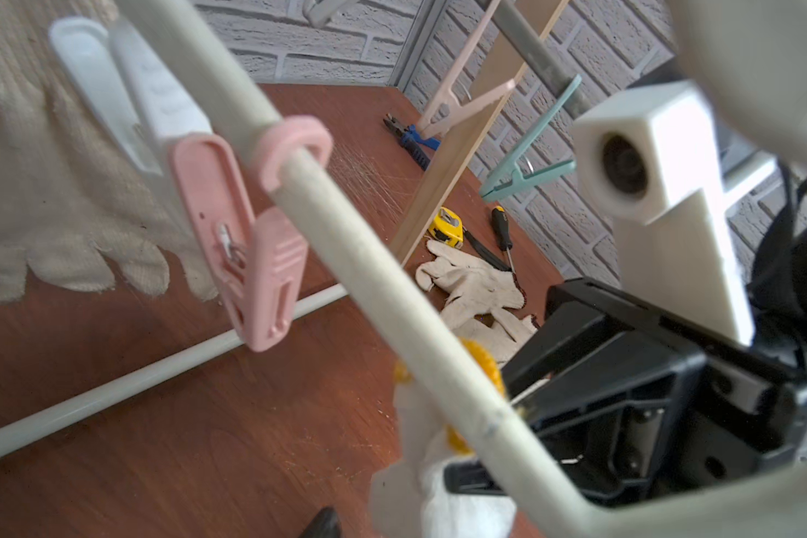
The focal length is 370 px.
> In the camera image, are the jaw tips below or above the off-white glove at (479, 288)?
below
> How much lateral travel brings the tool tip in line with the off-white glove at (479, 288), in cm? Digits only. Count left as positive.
-3.8
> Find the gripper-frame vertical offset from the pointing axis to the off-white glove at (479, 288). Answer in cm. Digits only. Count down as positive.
11.9
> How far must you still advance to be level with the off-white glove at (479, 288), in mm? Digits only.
399
